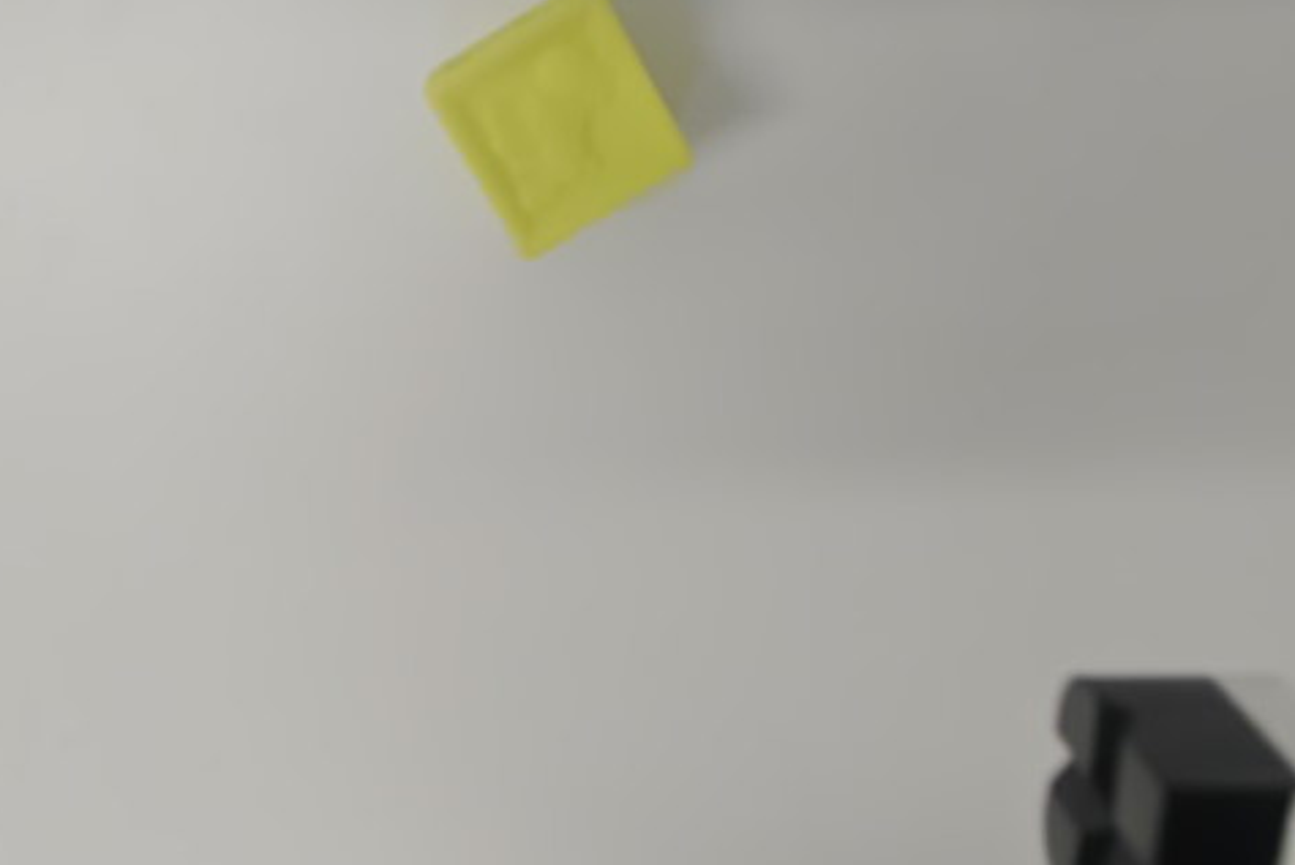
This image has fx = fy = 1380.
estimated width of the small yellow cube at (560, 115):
5.2 centimetres.
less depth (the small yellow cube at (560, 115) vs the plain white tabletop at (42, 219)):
The small yellow cube.
